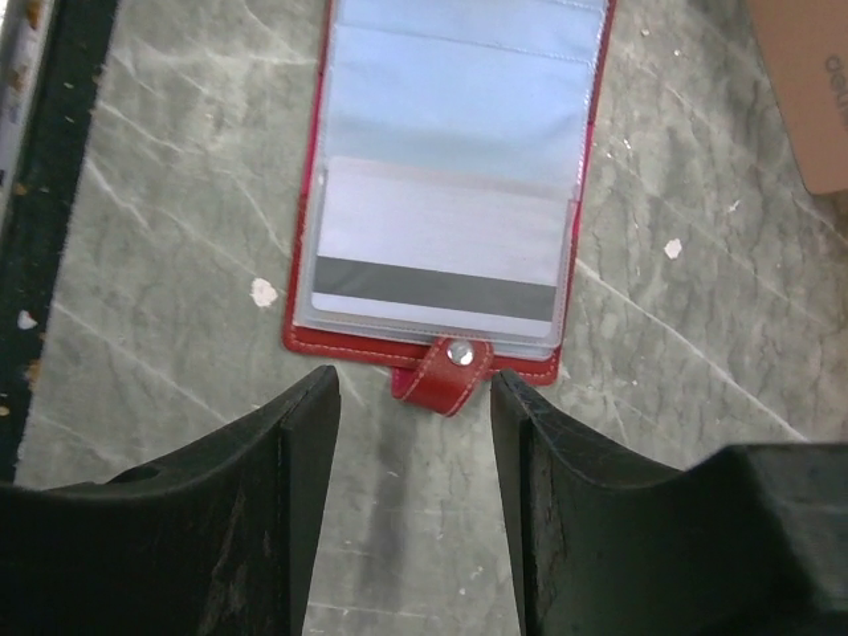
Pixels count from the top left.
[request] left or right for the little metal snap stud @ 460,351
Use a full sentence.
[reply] To line up with the little metal snap stud @ 460,351, the gripper must shift right.
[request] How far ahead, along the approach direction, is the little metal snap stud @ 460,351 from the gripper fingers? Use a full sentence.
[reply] The little metal snap stud @ 460,351 lies ahead of the gripper tips, along the gripper axis, by 25 mm.
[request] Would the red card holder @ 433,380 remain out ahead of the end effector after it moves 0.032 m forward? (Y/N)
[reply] N
